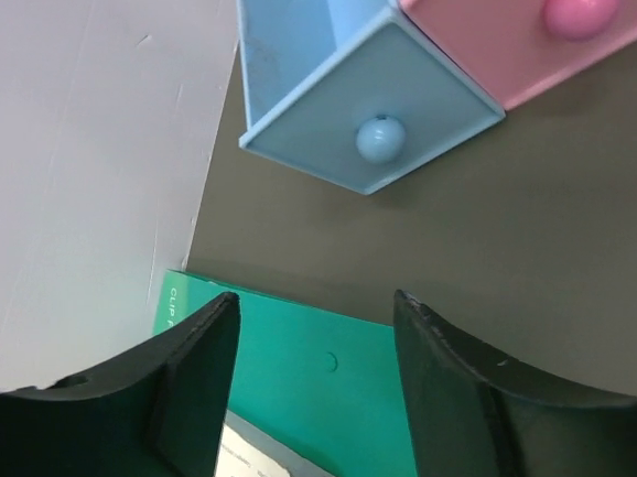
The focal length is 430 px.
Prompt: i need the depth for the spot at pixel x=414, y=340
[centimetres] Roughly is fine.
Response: 12

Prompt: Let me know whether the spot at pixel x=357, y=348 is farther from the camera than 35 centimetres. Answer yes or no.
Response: No.

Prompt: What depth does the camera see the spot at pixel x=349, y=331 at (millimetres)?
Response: 185

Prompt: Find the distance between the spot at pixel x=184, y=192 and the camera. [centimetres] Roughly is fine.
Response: 32

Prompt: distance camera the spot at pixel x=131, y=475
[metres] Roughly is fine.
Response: 0.07

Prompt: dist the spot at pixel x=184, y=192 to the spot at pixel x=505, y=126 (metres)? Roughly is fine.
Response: 0.23

